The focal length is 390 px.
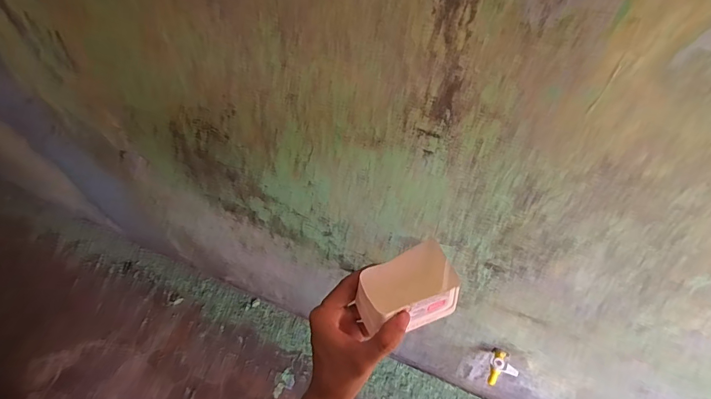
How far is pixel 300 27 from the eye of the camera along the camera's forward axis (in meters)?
0.522

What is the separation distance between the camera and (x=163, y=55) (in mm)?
670

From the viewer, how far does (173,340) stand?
1490 mm

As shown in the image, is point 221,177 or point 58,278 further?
point 58,278

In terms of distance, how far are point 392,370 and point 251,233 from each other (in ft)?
2.505

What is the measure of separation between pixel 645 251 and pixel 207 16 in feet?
2.385

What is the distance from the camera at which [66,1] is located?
2.233ft

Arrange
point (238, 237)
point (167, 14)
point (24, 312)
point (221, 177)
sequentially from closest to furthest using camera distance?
point (167, 14)
point (221, 177)
point (238, 237)
point (24, 312)

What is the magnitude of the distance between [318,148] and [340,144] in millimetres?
57

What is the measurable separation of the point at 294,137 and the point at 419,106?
0.844 feet

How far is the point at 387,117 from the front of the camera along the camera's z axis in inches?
22.99

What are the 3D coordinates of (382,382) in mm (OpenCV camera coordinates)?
(97, 662, 1424)

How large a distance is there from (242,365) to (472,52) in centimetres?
138.2

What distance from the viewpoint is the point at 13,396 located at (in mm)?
1345

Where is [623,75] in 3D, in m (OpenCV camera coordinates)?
(0.278, -0.128, 0.409)

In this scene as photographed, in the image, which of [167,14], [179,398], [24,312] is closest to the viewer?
[167,14]

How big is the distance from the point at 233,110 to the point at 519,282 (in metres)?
0.631

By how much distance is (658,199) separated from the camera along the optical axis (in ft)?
1.648

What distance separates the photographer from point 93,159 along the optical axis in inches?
46.03

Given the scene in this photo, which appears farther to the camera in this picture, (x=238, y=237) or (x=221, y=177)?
(x=238, y=237)

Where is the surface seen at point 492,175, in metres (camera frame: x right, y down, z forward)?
(0.204, -0.036, 0.586)

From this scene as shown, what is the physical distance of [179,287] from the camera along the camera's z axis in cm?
161.1
